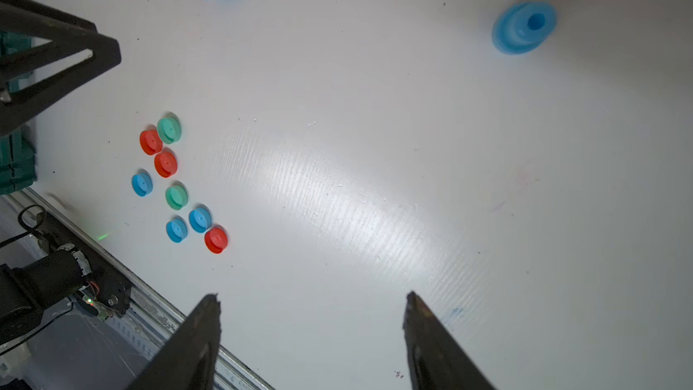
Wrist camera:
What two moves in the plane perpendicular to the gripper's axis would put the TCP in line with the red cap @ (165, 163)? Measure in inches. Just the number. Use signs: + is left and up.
(+6.4, -2.2)

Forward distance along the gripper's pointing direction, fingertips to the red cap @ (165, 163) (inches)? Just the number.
8.2

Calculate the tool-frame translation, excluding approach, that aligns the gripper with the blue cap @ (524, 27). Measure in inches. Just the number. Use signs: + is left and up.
(-4.3, +3.1)

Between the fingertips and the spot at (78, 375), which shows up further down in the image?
the spot at (78, 375)

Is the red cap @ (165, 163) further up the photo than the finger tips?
yes

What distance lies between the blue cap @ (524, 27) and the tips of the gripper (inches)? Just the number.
6.5

